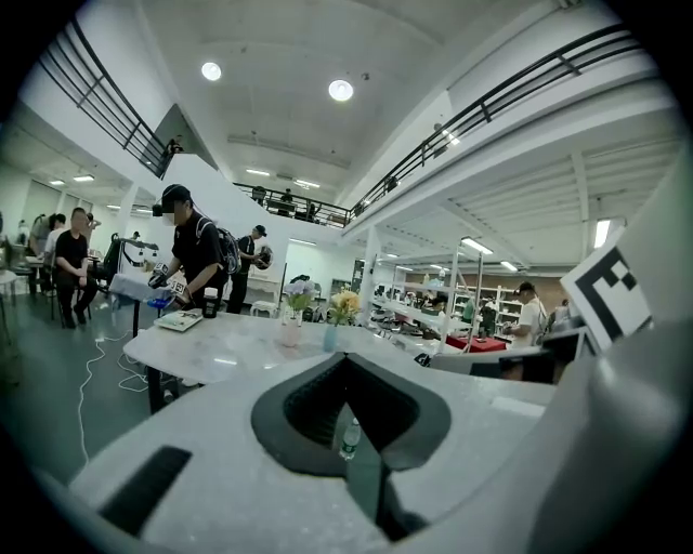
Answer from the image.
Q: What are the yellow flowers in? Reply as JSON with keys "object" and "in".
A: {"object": "yellow flowers", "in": "blue vase"}
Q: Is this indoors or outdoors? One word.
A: Indoors
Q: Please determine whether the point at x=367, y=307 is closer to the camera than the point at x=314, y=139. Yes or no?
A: yes
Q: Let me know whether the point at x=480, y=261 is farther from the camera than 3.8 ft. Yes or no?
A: yes
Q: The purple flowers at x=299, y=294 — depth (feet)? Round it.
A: 2
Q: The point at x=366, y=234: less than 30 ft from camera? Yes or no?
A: yes
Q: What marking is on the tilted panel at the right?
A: It has a blocky black-and-white pattern, like a fiducial marker.
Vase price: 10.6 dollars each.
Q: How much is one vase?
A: 10.6 dollars
